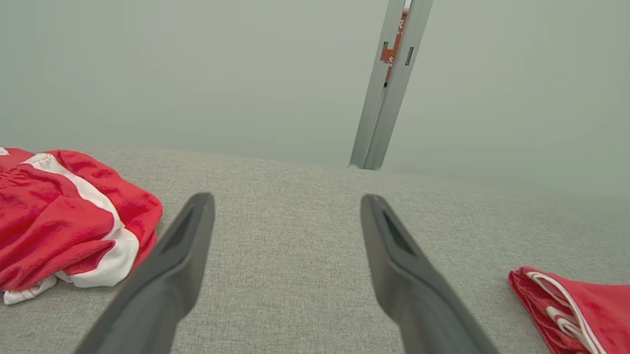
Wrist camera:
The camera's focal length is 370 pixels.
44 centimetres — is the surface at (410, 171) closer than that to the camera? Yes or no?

no

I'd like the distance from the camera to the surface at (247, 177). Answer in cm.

about 41.7 centimetres

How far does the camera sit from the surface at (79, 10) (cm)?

about 62.6 centimetres

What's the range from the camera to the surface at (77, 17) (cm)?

about 63.1 centimetres

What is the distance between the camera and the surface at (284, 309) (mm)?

about 255 millimetres

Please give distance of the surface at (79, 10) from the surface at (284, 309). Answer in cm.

about 67.6 centimetres

